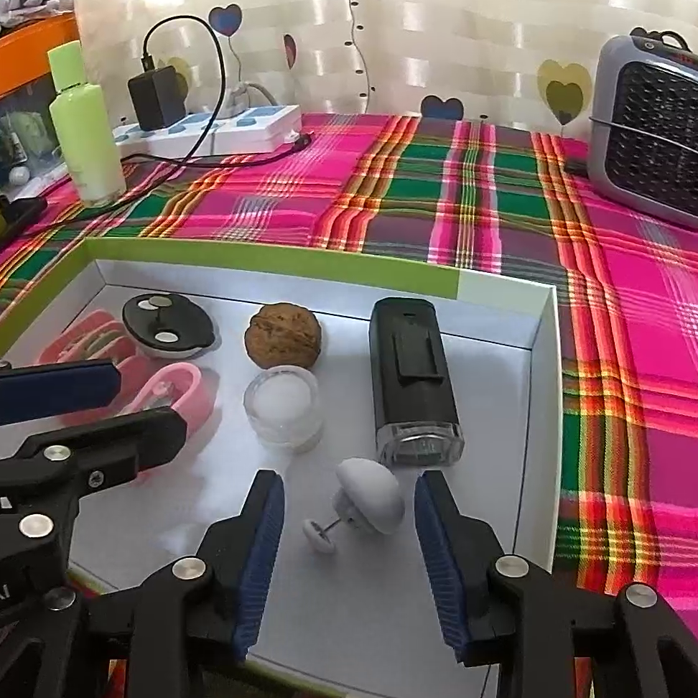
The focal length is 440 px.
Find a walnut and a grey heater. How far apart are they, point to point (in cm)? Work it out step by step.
Walnut: at (282, 333), depth ≈ 16.2 cm
Grey heater: at (669, 113), depth ≈ 19.5 cm
Offset across the image ≈ 28.6 cm
Depth offset = 19.5 − 16.2 = 3.3 cm
Total distance = √(offset across the image² + depth offset²) = √(28.6² + 3.3²) = 28.8 cm
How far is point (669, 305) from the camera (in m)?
0.193
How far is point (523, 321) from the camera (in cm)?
16.5
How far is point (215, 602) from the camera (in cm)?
7.2
